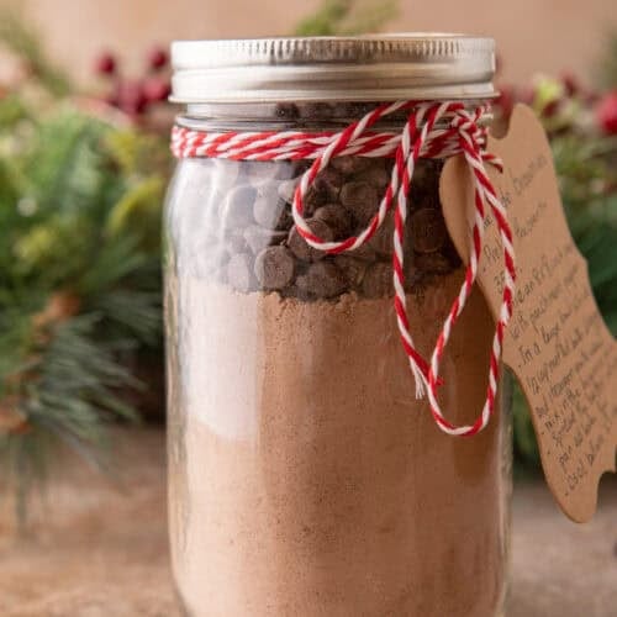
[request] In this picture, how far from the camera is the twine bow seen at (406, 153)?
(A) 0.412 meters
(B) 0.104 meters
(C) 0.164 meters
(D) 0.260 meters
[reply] A
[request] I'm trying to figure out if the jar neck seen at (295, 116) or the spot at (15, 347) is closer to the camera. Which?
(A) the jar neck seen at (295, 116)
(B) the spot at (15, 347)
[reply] A
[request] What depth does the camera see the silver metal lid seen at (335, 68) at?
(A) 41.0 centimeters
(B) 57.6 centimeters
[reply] A
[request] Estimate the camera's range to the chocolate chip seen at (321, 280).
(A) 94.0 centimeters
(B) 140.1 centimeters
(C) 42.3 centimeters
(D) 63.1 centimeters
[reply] C
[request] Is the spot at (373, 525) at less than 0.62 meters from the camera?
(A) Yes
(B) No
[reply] A
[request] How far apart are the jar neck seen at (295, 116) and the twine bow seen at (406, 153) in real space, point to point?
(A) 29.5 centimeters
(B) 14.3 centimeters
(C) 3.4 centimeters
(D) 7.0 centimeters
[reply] C
